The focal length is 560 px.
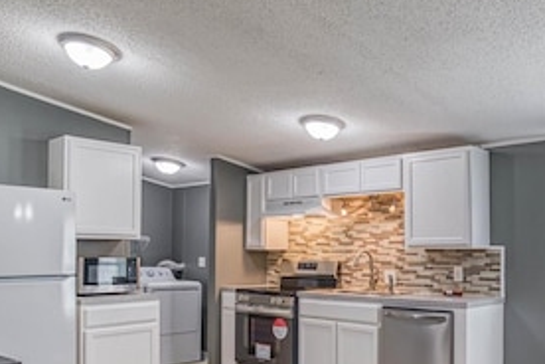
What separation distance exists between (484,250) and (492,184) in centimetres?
54

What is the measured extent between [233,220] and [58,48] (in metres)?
2.82

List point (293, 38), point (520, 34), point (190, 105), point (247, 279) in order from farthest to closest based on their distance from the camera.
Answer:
point (247, 279)
point (190, 105)
point (293, 38)
point (520, 34)

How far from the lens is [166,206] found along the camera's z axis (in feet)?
25.9

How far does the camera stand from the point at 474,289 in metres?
4.37

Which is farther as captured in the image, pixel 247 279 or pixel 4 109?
pixel 247 279

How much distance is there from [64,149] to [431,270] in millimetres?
3089

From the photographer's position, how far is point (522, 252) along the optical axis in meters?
4.08

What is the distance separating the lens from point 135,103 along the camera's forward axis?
4.68m

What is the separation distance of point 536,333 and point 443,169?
57.9 inches

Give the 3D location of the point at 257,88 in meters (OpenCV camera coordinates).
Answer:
(-0.06, -0.61, 3.93)

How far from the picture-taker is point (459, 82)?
331 centimetres

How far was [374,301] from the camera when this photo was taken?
439cm

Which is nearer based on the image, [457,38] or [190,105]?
[457,38]

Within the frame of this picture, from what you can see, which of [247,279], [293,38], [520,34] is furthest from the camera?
[247,279]

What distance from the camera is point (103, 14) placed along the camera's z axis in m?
3.22

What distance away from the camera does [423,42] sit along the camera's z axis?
2894 millimetres

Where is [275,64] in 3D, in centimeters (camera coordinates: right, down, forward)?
(5, -68, 350)

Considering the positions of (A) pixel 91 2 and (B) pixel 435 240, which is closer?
(A) pixel 91 2

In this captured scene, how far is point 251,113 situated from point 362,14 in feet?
6.10

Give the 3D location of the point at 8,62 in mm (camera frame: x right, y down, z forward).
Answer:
(-1680, -750, 4179)

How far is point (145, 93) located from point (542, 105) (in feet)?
9.18

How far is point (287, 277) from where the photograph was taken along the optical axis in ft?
17.5
